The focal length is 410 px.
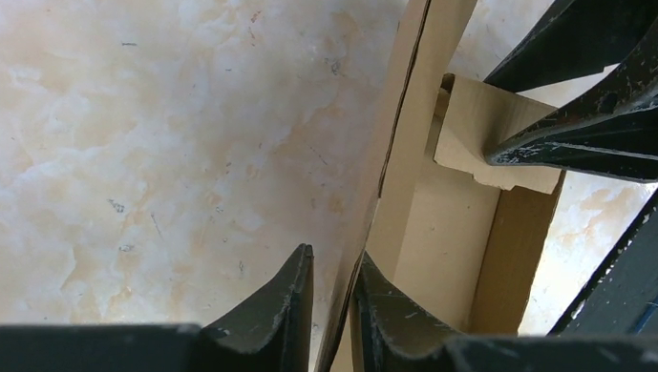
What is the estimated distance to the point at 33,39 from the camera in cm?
21.9

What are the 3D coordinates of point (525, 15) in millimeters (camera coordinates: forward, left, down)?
(290, -137, -119)

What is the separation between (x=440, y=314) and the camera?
0.962 ft

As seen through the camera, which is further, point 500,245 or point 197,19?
point 500,245

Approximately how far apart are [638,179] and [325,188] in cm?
16.6

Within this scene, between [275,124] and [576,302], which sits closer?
[275,124]

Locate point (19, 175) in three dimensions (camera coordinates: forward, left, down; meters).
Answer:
(0.223, 0.168, -0.005)

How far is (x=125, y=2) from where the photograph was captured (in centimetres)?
22.8

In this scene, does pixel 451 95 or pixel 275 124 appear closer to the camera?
pixel 451 95

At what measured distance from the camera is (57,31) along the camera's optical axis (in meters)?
0.221

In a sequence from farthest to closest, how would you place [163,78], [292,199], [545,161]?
1. [292,199]
2. [163,78]
3. [545,161]

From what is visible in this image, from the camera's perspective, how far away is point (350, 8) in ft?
0.850

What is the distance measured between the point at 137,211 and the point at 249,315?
182 mm

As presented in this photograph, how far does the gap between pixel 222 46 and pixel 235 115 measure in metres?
0.040

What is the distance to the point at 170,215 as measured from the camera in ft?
0.800

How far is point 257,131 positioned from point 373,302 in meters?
0.179

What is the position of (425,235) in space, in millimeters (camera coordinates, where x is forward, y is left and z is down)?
(284, -67, 34)

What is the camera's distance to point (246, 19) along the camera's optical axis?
24.5 centimetres

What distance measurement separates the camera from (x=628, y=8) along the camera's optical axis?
0.189 m

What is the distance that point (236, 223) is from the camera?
0.254 meters

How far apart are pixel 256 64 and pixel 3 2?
13.0 cm

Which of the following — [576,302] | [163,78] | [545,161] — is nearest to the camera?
[545,161]

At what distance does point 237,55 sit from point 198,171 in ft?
0.235
